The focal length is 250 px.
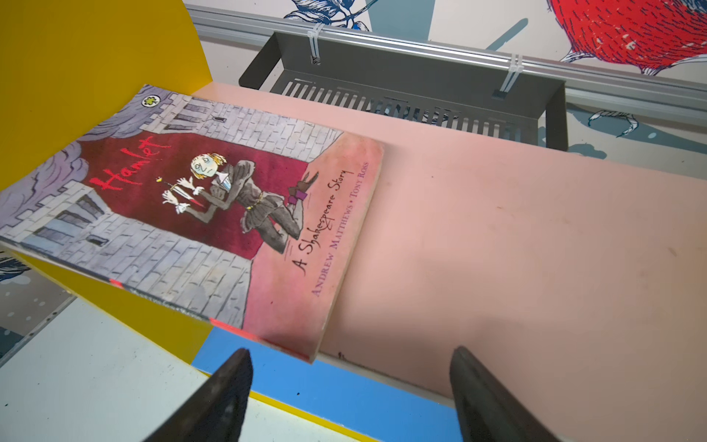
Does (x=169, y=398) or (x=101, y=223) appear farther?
(x=169, y=398)

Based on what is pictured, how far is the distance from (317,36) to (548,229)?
370 millimetres

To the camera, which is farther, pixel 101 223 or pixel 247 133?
pixel 247 133

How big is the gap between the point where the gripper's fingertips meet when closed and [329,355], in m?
0.013

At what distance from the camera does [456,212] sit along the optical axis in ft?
0.519

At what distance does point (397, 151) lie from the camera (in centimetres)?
19.5

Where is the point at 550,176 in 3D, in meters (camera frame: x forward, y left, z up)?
(0.182, -0.145, 0.028)

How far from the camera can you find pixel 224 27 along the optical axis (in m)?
0.419

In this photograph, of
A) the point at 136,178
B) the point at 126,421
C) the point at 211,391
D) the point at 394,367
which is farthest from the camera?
the point at 126,421

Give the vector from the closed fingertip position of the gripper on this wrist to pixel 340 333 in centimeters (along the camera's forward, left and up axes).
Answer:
(1.5, 0.4, 0.2)

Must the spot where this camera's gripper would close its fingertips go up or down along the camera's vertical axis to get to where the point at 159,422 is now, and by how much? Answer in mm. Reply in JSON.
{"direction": "down", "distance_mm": 261}

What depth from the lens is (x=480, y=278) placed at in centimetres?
13.1

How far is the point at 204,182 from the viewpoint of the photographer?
149 mm

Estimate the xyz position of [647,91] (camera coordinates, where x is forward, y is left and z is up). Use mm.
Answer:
(294, -349, 140)

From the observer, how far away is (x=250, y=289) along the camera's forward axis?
113 mm

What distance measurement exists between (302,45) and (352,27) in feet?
0.286

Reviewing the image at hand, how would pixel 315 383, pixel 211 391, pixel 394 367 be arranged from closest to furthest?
1. pixel 211 391
2. pixel 394 367
3. pixel 315 383

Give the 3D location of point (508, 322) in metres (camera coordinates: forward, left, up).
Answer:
(0.118, -0.074, -0.047)

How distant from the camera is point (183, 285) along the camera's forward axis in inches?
4.40

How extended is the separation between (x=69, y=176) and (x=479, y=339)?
23.9 centimetres

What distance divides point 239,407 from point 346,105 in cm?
37.8

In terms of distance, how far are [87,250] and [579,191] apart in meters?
0.293

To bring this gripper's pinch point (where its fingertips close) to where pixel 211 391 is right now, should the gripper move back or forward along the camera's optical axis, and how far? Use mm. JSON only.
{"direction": "back", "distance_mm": 24}

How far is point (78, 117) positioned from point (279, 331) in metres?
0.191

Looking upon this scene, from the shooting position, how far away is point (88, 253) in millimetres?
119

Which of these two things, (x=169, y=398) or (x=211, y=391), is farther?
(x=169, y=398)

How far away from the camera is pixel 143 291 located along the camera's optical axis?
0.360 feet
